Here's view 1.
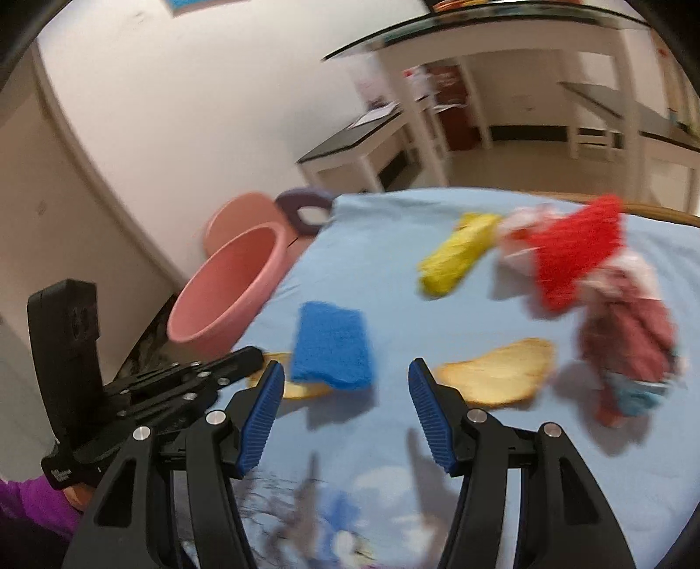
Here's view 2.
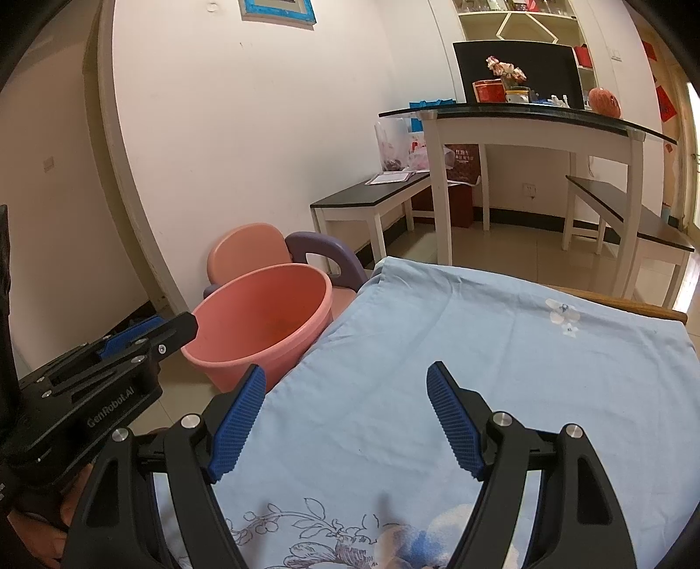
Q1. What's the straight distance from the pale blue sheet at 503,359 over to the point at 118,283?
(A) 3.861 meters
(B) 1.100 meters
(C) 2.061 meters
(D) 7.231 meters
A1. (C) 2.061 meters

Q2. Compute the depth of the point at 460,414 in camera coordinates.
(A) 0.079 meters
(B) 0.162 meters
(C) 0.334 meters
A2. (A) 0.079 meters

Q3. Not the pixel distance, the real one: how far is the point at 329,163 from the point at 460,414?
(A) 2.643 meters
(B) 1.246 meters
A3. (B) 1.246 meters

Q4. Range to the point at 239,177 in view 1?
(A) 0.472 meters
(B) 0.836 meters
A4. (B) 0.836 meters

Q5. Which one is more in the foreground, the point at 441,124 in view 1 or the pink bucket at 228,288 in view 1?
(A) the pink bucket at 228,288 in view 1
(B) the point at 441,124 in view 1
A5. (A) the pink bucket at 228,288 in view 1

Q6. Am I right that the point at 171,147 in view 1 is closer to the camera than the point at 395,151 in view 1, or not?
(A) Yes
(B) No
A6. (A) Yes

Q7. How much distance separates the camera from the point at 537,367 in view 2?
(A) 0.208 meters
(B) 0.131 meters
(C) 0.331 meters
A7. (A) 0.208 meters

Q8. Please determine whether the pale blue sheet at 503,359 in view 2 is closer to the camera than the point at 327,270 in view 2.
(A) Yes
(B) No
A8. (A) Yes

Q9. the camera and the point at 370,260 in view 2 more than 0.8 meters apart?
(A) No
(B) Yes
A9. (B) Yes

